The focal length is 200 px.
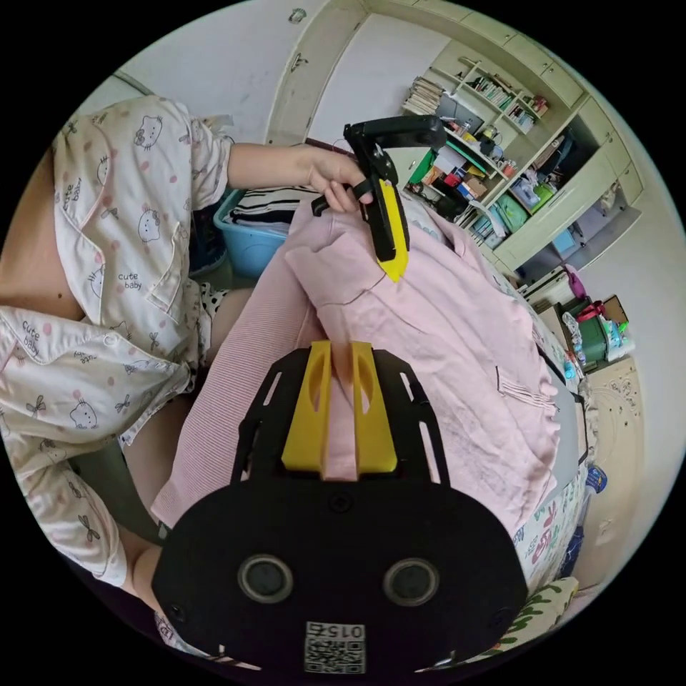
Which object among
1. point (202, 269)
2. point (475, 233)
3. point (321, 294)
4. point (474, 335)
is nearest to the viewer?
point (321, 294)

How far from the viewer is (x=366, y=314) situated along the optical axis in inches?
9.54

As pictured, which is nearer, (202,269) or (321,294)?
(321,294)

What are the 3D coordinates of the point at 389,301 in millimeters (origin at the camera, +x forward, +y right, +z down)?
(264, 66, -62)

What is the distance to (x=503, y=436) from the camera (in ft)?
0.85

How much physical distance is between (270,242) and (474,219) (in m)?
2.60

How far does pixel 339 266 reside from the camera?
0.26m

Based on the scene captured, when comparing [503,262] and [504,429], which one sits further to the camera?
[503,262]

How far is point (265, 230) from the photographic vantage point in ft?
1.87

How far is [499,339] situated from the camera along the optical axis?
15.10 inches

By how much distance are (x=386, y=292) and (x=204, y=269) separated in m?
0.94

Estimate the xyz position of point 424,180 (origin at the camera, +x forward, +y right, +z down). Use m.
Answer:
(1.945, 1.088, -2.160)

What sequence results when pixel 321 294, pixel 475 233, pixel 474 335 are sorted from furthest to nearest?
pixel 475 233
pixel 474 335
pixel 321 294

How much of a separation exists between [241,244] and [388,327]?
66.2 centimetres

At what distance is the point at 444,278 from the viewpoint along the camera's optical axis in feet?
1.14

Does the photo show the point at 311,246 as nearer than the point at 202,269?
Yes

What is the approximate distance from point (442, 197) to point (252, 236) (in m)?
2.94

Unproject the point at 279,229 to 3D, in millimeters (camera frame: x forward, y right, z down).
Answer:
(579, -201, -388)

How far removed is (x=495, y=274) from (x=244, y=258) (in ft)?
3.37

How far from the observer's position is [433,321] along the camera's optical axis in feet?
0.91

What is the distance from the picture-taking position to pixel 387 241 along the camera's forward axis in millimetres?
241

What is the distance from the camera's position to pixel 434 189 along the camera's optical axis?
6.776ft
